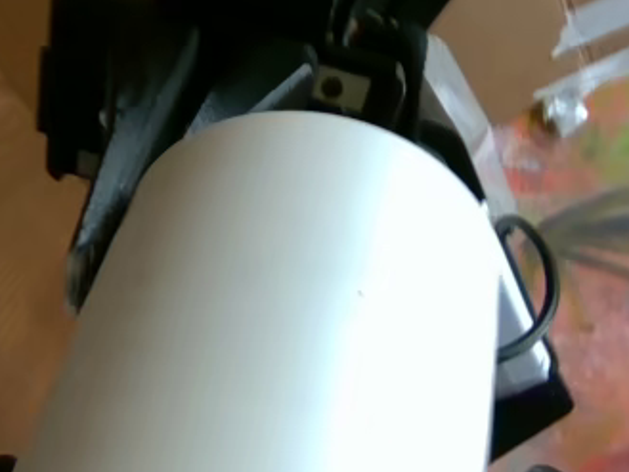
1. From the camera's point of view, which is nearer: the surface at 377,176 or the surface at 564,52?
The surface at 377,176 is nearer the lens.
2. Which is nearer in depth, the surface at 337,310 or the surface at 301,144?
The surface at 337,310 is nearer.
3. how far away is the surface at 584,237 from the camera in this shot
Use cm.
About 106.2 cm from the camera.
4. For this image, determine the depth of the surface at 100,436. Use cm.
I'd estimate 6.9 cm.
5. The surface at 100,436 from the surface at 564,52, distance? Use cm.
About 102.3 cm.
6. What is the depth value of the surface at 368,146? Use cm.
It's roughly 10.1 cm from the lens.
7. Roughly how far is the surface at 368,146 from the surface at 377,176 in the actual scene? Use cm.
It's about 0.7 cm.
